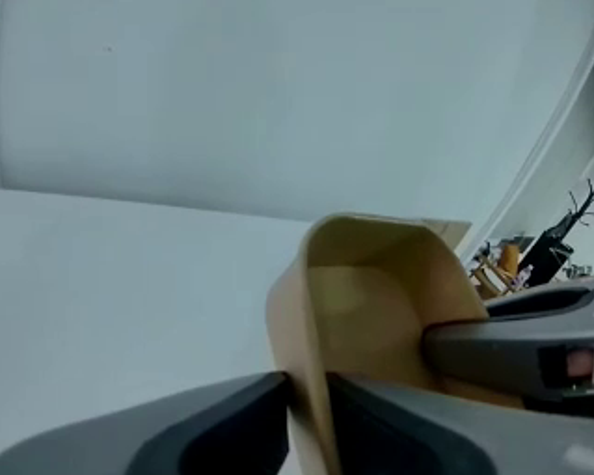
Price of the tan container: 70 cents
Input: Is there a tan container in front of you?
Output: Yes, there is a tan container in front of you.
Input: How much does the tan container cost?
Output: 70 cents
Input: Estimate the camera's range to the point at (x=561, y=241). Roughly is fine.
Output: About 1.85 meters
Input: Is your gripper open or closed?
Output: It is nearly closed, with the container's wall between its fingers.
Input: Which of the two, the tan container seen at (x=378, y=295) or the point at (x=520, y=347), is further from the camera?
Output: The tan container seen at (x=378, y=295)
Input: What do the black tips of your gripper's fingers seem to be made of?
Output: Rubber or soft plastic
